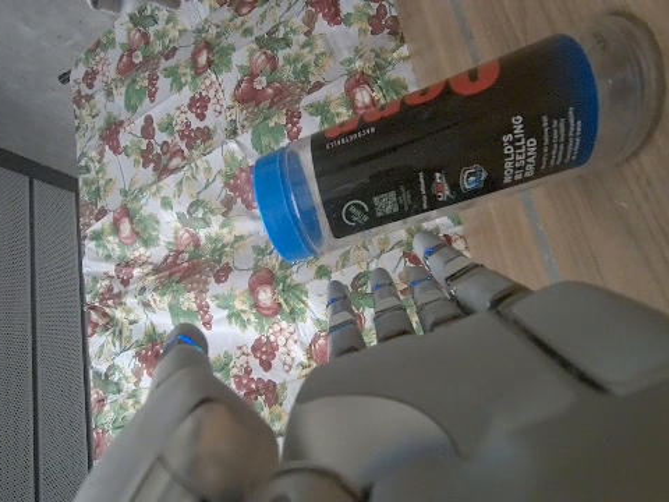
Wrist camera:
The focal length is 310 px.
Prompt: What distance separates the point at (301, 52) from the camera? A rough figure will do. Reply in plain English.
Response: 0.72m.

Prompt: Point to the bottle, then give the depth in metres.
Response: (453, 126), 0.15m

